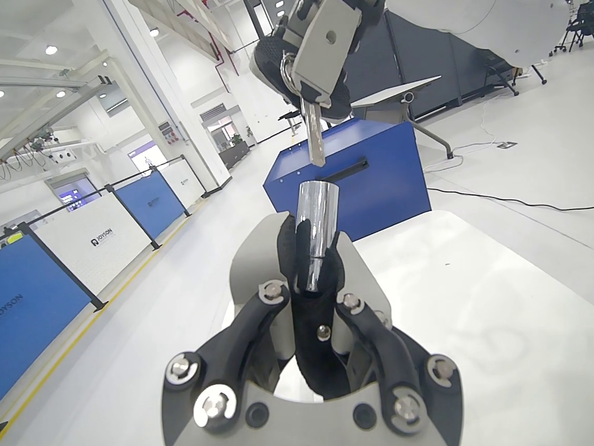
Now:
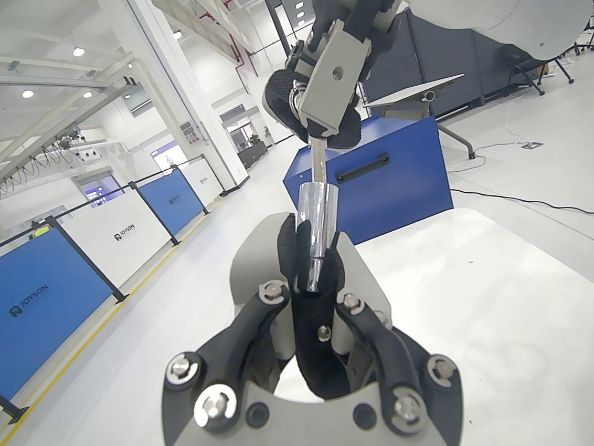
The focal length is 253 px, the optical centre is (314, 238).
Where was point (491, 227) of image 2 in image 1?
[469, 228]
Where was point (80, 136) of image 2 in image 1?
[53, 138]
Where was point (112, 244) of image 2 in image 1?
[88, 249]
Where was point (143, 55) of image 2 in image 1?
[118, 54]
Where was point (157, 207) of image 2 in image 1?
[136, 210]
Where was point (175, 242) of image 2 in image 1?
[155, 246]
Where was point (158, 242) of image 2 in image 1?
[137, 246]
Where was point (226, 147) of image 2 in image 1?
[207, 147]
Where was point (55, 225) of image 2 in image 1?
[28, 231]
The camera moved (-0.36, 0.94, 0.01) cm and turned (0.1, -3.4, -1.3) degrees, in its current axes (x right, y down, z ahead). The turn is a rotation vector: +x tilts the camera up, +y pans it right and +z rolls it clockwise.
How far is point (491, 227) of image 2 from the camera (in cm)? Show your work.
Match in image 1: (469, 228)
Lens distortion: small
Without the rotation = (469, 228) rotated by (-0.1, 3.4, 1.3) degrees = (491, 232)
Disparity in y = 232 − 227 = 5 px, too small to triangulate
Depth by eye ≈ 49.1 cm
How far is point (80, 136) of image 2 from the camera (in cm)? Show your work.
Match in image 1: (53, 138)
Lens distortion: too large to triangulate
Depth by eye ≈ 504.3 cm
